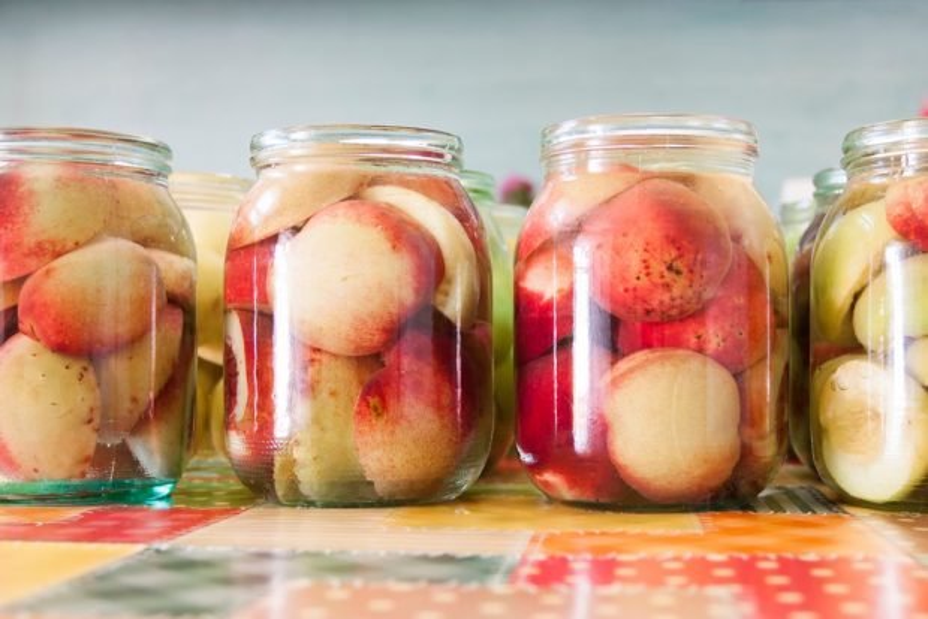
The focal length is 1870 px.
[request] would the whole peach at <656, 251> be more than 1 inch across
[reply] Yes.
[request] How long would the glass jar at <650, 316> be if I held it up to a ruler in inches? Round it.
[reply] From one end to the other, the glass jar at <650, 316> is roughly 6 inches.
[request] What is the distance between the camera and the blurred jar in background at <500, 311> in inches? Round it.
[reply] The blurred jar in background at <500, 311> lies at roughly 36 inches from the camera.
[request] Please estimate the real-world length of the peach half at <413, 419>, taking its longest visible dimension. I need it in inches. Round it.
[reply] Judging from the image, the peach half at <413, 419> is about 3 inches long.
